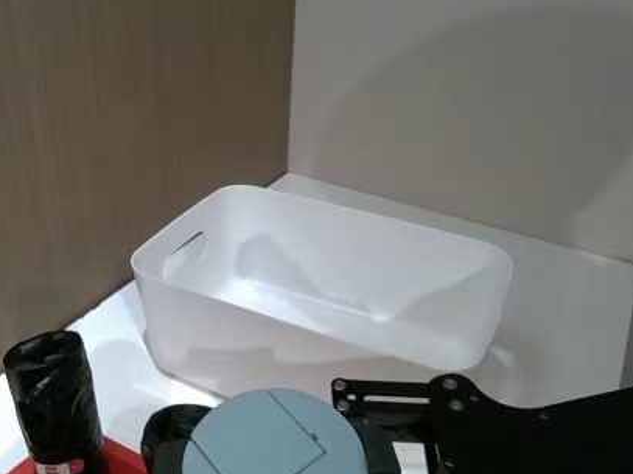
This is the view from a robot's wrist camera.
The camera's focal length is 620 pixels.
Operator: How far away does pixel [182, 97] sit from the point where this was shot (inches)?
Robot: 26.2 in.
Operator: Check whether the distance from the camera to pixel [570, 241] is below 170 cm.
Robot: Yes.
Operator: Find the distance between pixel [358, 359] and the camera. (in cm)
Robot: 43.3 cm.
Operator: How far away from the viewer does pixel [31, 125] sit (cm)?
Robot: 49.2 cm.
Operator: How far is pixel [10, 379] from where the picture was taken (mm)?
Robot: 324 mm.
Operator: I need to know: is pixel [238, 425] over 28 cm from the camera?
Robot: No.
